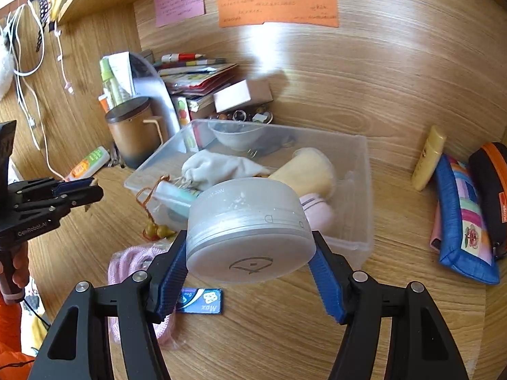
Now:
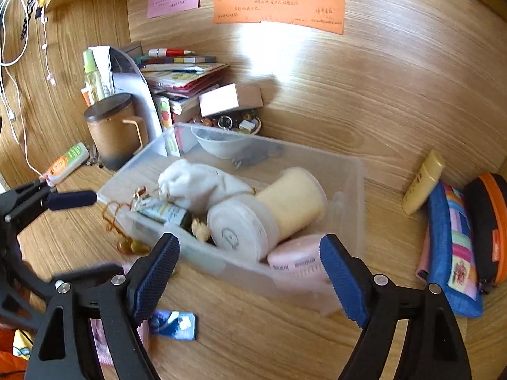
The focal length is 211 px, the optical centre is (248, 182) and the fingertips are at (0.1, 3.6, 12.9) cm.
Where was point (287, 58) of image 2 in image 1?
[291, 53]
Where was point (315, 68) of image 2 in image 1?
[316, 60]
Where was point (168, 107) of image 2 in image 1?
[185, 105]
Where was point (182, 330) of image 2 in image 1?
[208, 305]
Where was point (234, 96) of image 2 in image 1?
[246, 91]
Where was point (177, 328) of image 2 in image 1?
[203, 303]
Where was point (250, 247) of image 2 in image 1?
[267, 224]
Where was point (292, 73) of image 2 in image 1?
[296, 66]
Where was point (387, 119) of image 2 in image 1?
[388, 101]
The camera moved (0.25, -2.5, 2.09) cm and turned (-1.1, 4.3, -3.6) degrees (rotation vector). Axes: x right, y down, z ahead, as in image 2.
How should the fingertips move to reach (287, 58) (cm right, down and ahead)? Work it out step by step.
In image 1: (291, 53)
Lens distortion: too large to triangulate
Estimated depth ≈ 26.3 cm
Right of the camera ≈ 5.8 cm
Down from the camera ≈ -18.0 cm
From the fingertips = (right, down, depth) - fingertips = (5.8, -18.0, 26.3) - (0.1, 3.6, 12.9) = (5.7, -21.6, 13.4) cm
Between the fingers? no
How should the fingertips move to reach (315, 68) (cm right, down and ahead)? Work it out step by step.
In image 1: (316, 60)
Lens distortion: too large to triangulate
Estimated depth ≈ 25.4 cm
Right of the camera ≈ 9.5 cm
Down from the camera ≈ -16.1 cm
From the fingertips = (right, down, depth) - fingertips = (9.5, -16.1, 25.4) - (0.1, 3.6, 12.9) = (9.4, -19.7, 12.5) cm
Between the fingers? no
